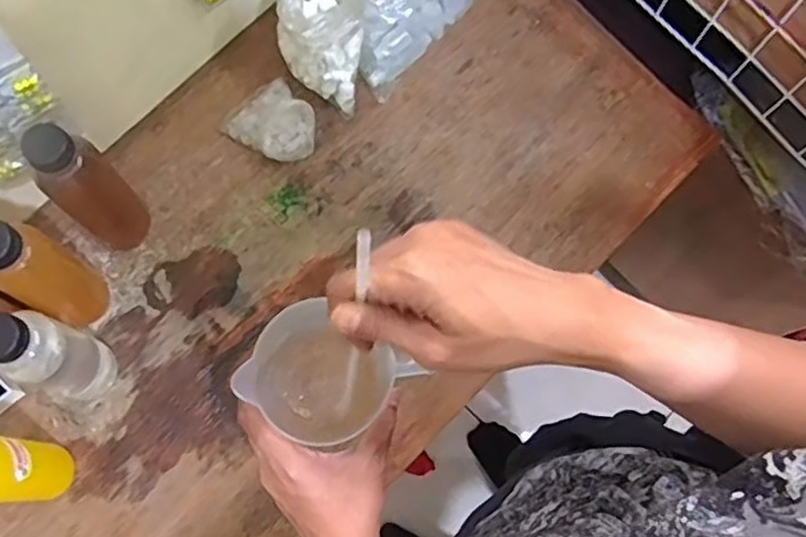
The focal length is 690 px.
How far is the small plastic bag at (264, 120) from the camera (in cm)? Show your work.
Edge pixels: (247, 101), (308, 156)
Real size ~ 9.3 cm
Apparent size = sqrt((308 - 247)**2 + (156 - 101)**2) = 82 px
Depth = focal length * real size / apparent size = 690 * 9.3 / 82 = 78.3 cm
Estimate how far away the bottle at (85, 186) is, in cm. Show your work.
Edge pixels: (27, 128), (142, 242)
Real size ~ 15.9 cm
Apparent size = sqrt((142 - 27)**2 + (242 - 128)**2) = 162 px
Depth = focal length * real size / apparent size = 690 * 15.9 / 162 = 67.7 cm
